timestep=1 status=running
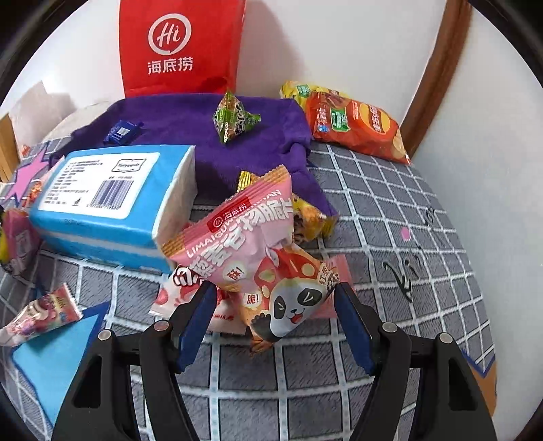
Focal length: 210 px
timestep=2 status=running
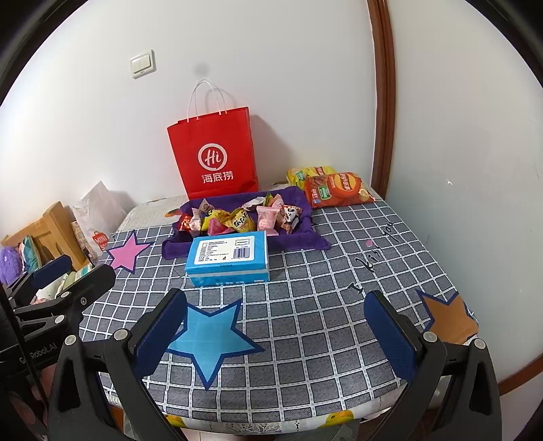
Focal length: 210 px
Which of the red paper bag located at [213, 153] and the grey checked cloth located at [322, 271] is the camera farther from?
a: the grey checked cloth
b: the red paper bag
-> b
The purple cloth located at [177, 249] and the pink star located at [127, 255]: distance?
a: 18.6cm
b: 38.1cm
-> a
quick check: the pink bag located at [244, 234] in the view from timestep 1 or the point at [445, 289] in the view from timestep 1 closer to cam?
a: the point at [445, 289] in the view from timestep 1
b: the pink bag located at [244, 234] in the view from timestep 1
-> b
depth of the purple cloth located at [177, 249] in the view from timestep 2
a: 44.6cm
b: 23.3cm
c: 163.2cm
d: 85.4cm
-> a
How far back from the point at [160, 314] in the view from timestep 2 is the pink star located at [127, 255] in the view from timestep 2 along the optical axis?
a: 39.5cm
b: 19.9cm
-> a
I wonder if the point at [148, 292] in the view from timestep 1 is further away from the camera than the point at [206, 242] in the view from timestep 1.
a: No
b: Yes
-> b
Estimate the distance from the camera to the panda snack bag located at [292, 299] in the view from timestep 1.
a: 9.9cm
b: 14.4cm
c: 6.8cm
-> a
